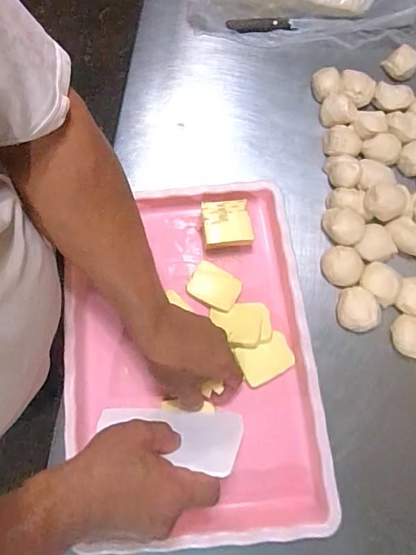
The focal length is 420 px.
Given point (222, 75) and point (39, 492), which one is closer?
point (39, 492)

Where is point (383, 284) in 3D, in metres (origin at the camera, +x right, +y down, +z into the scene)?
(0.204, -0.005, 0.537)

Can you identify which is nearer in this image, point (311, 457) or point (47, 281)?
point (47, 281)

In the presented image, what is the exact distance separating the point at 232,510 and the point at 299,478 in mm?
77

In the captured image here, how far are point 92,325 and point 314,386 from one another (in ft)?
0.854

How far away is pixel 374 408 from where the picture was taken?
559 millimetres

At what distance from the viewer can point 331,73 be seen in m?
0.557

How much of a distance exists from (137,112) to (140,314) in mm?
317

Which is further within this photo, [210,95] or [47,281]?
[210,95]

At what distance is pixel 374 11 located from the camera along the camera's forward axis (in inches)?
22.30

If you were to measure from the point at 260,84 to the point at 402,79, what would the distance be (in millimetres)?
196

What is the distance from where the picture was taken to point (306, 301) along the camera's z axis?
1.819ft

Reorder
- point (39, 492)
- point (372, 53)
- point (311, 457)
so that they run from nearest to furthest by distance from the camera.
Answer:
1. point (39, 492)
2. point (311, 457)
3. point (372, 53)

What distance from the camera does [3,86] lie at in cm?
22.5

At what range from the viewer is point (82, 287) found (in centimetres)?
50.6

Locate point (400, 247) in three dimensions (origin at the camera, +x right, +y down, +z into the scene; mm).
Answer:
(229, -49, 542)

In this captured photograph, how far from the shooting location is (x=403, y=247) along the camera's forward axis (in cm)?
54.0

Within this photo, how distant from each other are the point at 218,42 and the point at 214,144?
0.164 metres

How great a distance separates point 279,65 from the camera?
0.585 meters

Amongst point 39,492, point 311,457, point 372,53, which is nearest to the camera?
point 39,492

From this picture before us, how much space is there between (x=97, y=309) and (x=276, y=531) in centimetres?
28.5

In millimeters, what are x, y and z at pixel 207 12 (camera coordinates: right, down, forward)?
(3, -395, 551)

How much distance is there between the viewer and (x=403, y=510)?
0.552 meters
